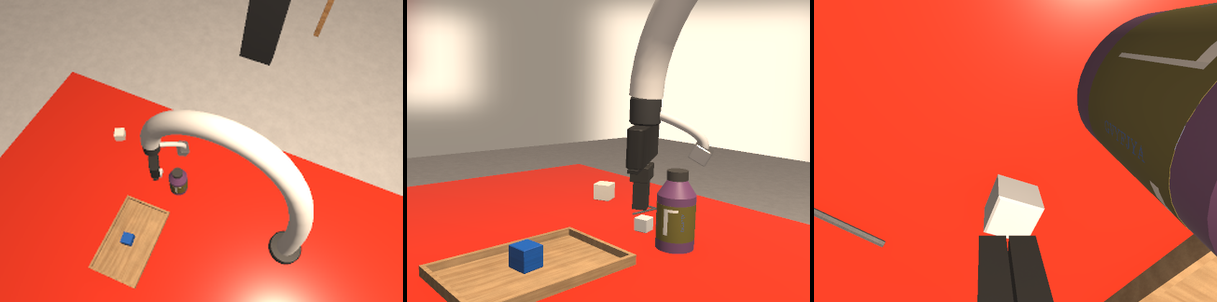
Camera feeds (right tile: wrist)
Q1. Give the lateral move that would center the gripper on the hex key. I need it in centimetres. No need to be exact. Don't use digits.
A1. left: ten centimetres

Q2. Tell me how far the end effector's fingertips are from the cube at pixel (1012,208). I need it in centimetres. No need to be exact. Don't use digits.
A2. two centimetres

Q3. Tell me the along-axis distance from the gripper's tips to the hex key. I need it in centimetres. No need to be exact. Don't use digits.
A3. three centimetres

